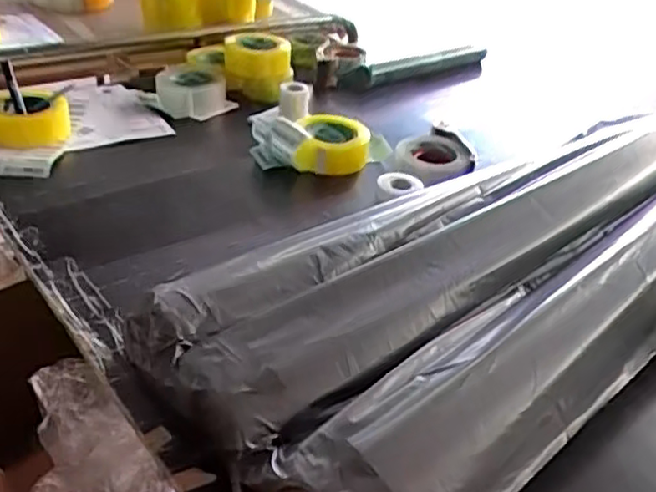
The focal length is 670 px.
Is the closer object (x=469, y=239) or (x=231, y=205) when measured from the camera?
(x=469, y=239)

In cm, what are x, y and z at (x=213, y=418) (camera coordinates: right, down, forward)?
(-9.5, 14.2, 55.1)

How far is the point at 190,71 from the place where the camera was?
133.5 cm

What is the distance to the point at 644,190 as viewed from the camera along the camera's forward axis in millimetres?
835

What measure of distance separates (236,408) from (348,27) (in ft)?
4.51

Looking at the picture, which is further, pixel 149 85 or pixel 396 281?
pixel 149 85

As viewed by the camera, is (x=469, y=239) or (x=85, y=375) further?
(x=85, y=375)

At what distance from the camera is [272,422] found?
0.54 meters

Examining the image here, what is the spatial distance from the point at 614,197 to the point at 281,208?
0.49 meters

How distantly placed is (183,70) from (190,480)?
93.4 centimetres

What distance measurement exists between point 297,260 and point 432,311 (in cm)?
14.3

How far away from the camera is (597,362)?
0.61 m

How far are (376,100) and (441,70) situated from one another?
6.85 inches

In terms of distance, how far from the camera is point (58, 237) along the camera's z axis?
960 mm

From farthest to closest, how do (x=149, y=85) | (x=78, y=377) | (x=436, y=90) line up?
(x=436, y=90) → (x=149, y=85) → (x=78, y=377)

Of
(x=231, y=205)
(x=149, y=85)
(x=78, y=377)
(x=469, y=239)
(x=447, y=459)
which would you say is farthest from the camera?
(x=149, y=85)

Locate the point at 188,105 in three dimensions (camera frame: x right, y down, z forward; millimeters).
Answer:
(-286, -288, 1367)

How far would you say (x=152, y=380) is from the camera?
0.59 meters

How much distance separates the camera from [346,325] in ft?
1.97

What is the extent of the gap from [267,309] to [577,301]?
0.29 m

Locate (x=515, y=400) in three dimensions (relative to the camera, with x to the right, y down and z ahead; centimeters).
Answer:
(15.4, 12.7, 55.0)

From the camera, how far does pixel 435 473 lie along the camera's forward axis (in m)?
0.50

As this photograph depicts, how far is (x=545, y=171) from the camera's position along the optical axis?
85.5 centimetres
